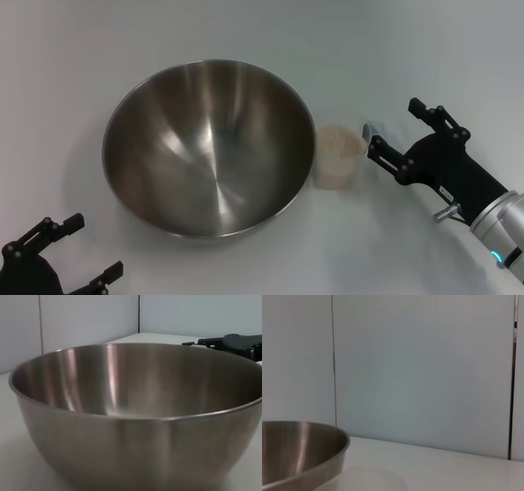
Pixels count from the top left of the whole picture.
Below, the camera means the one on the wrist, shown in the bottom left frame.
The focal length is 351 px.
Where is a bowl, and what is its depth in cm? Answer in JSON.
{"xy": [142, 411], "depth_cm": 40.3}
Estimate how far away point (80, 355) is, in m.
0.404
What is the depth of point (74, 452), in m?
0.232
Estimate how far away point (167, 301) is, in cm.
93.7
